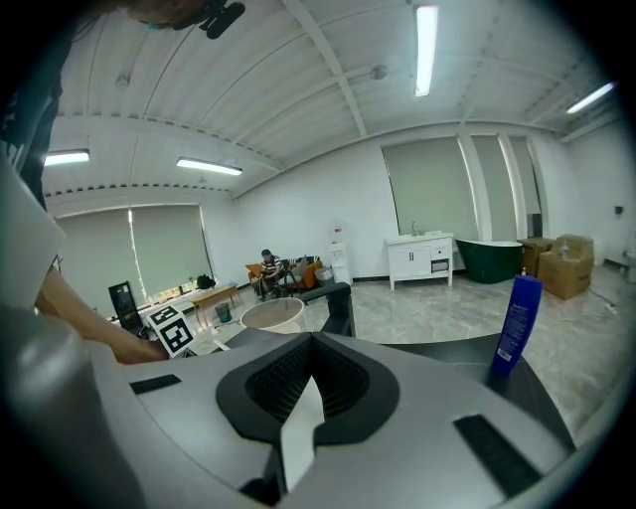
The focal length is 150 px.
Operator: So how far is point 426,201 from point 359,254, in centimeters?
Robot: 152
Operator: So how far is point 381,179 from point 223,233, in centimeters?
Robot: 378
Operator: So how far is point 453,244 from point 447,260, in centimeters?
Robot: 58
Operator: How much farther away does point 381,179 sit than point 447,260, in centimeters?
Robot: 54
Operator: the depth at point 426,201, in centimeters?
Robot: 212
